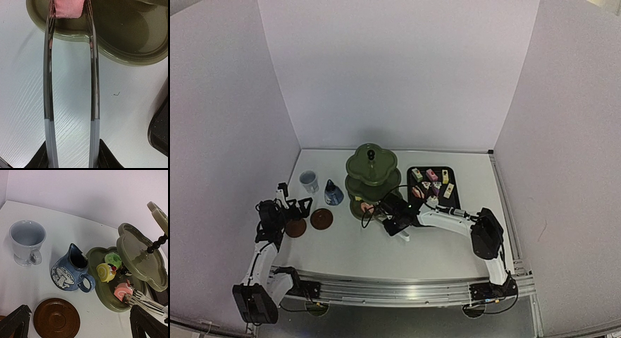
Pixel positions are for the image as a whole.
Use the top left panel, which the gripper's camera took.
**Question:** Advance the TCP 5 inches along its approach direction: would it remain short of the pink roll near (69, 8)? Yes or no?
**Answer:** no

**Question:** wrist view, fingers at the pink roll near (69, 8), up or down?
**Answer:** up

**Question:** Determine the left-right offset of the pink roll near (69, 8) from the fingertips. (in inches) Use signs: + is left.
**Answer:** 0.2

